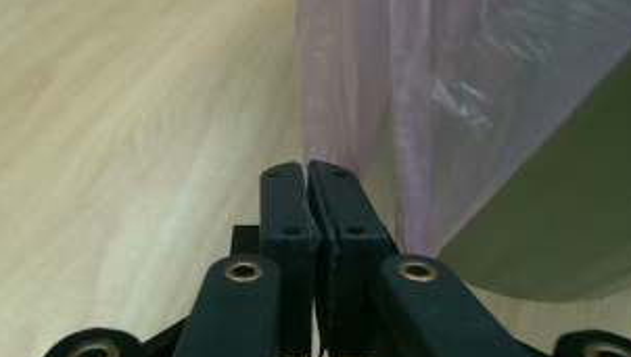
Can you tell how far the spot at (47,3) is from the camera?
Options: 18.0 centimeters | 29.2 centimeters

29.2 centimeters

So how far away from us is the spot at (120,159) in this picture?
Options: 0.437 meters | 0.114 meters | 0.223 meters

0.223 meters

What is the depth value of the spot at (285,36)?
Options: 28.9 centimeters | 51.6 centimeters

28.9 centimeters

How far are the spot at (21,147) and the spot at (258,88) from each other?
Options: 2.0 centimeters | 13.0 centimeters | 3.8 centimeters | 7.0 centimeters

13.0 centimeters

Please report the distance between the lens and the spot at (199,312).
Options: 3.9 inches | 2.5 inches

2.5 inches

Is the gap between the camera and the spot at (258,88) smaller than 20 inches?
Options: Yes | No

Yes

